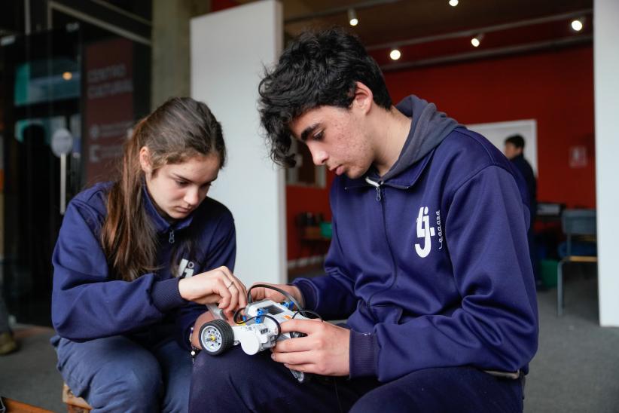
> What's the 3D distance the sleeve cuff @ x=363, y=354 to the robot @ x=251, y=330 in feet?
0.6 feet or so.
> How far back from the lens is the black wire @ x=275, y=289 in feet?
Estimated at 4.9 feet.
